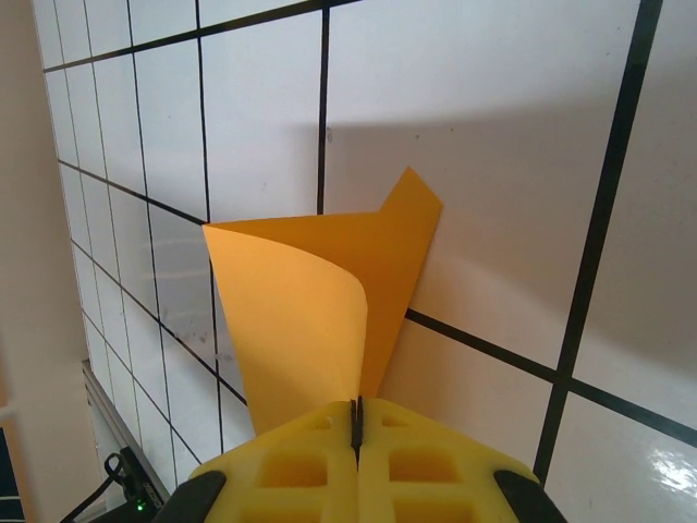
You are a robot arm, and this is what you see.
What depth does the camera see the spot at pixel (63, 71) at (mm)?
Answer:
427 mm
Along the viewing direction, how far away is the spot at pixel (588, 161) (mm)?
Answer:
97 mm
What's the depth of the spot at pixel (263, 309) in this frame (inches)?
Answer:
5.7 in
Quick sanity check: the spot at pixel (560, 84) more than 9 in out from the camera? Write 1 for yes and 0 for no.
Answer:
0
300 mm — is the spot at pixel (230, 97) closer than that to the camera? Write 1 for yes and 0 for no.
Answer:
1
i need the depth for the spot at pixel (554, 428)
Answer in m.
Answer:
0.115 m
